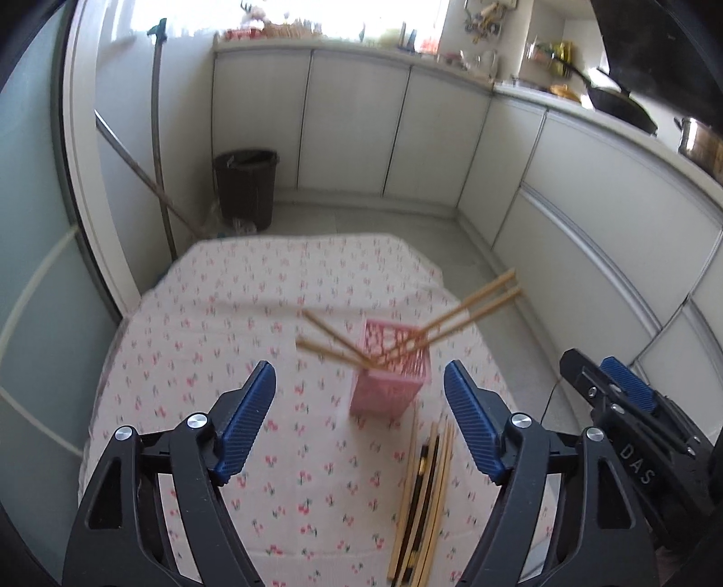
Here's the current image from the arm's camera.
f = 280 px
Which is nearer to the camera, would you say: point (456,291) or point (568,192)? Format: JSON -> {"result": "point (568,192)"}
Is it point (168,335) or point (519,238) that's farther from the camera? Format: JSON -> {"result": "point (519,238)"}
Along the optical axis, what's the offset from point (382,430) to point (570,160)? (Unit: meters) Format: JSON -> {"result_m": 0.297}
